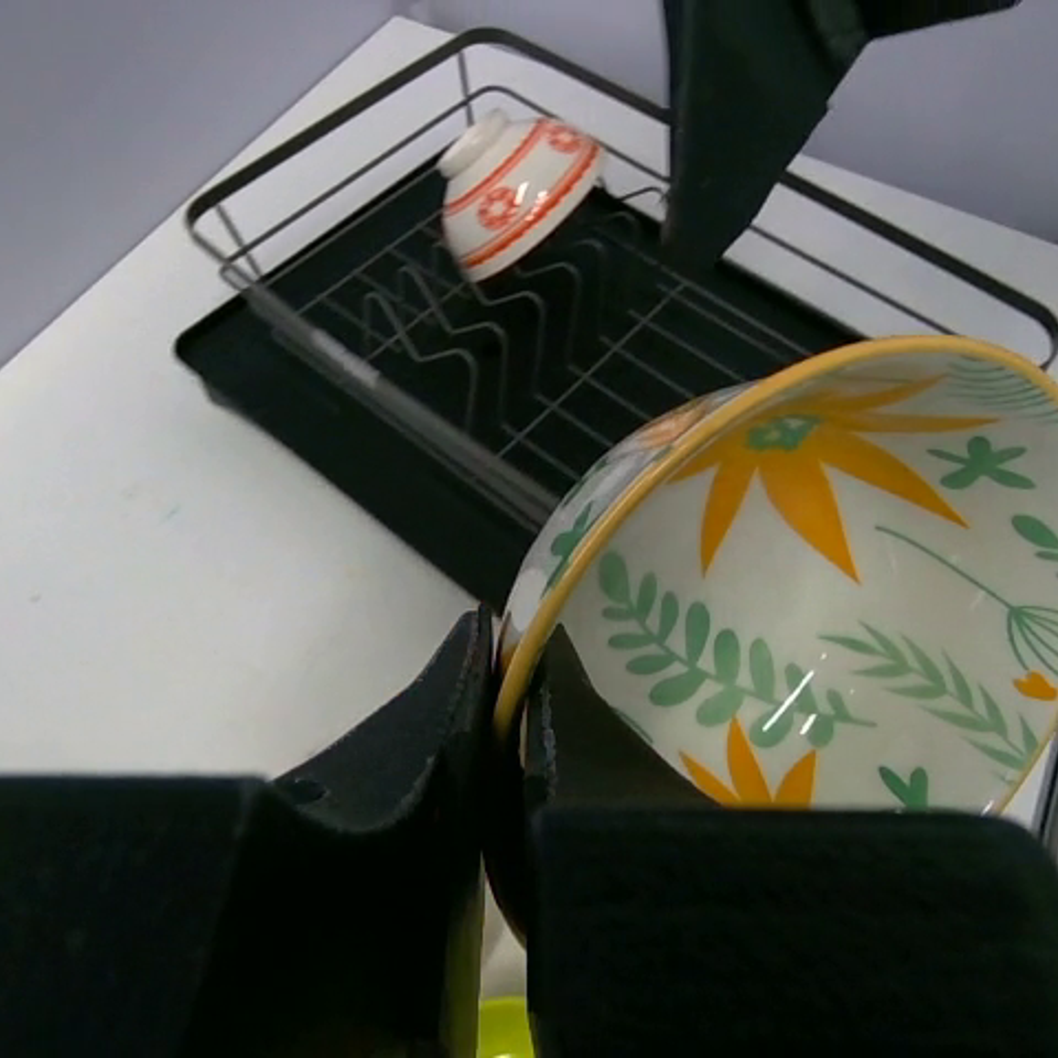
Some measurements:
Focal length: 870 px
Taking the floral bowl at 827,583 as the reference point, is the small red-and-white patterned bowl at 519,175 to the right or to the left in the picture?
left

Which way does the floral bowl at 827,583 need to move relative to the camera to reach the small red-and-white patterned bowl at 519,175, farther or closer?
farther

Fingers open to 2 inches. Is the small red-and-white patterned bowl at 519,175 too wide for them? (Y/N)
Y

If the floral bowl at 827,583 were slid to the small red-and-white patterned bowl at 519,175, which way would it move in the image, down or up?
up

